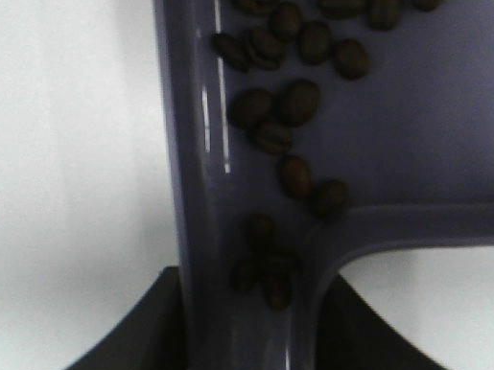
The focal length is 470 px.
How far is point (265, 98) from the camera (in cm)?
10.8
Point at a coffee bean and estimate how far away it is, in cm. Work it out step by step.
Pixel: (297, 103)
Opposite edges: (284, 124), (312, 82)
Size in pixels = √((312 - 284)² + (124 - 82)²) = 50 px
Real size ≈ 1.1 cm
Distance from the camera = focal length × real size / size in pixels = 470 × 1.1 / 50 = 10.3 cm
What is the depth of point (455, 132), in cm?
11.5
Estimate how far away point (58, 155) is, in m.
0.121
